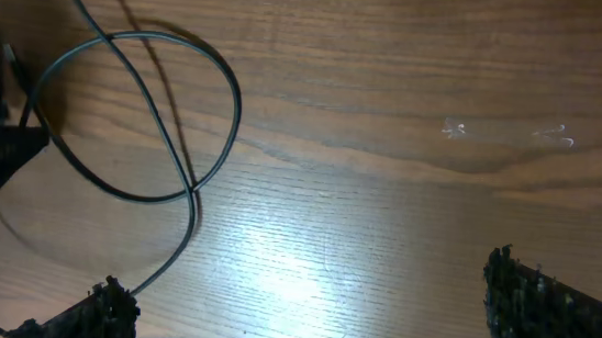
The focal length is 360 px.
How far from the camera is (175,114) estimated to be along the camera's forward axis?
283mm

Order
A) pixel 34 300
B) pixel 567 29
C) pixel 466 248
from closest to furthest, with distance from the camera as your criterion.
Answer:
pixel 567 29, pixel 466 248, pixel 34 300

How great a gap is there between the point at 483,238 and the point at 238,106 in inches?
8.14

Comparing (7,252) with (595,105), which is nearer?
(595,105)

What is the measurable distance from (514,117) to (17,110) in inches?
15.79

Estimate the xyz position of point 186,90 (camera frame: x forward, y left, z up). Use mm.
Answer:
(277, 90, 61)

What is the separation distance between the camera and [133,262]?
32.6 cm

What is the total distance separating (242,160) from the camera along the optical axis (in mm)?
282

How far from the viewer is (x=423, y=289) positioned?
0.280 metres

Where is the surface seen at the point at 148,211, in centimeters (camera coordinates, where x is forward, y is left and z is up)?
(31.0, 13.3, -3.7)

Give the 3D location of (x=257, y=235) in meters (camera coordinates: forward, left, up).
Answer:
(0.296, 0.036, -0.055)

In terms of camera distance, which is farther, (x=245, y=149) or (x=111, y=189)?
(x=111, y=189)

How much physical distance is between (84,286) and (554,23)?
44.2 centimetres

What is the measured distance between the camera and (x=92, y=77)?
0.289 metres

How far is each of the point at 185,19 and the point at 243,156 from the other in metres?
0.111

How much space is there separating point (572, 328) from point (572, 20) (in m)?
0.229

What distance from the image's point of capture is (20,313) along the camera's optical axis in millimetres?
370

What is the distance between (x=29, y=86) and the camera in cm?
30.0

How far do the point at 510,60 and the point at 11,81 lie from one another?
39.4 cm

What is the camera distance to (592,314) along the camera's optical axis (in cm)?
6.3

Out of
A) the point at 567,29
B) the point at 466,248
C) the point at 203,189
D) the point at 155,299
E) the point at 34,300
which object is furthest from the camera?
the point at 34,300

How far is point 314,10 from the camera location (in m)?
0.246
